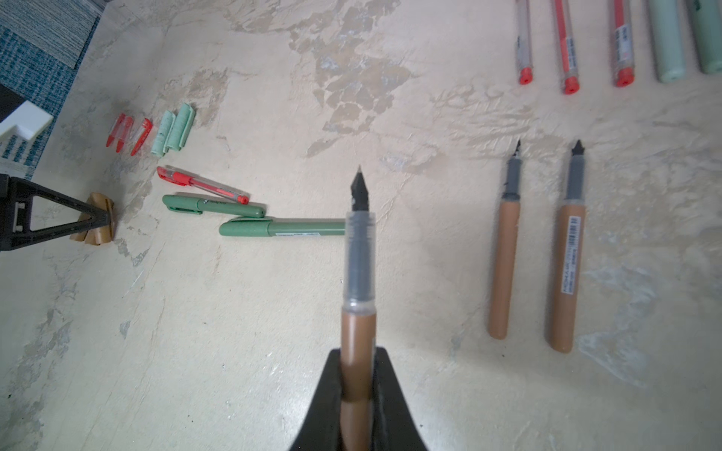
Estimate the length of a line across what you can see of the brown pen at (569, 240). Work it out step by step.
Actual size ≈ 12.2 cm
Endpoints: (558, 351), (579, 140)
Size in pixels = √((579 − 558)² + (351 − 140)²) = 212 px
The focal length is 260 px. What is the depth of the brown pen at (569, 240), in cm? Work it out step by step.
Distance from the camera = focal length × actual size / size in pixels = 260 × 12.2 / 212 = 15.0 cm
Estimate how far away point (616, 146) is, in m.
0.161
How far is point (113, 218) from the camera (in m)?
0.327
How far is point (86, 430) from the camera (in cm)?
25.9
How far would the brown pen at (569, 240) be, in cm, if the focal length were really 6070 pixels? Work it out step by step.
Distance from the camera = focal length × actual size / size in pixels = 6070 × 12.2 / 212 = 349.3 cm
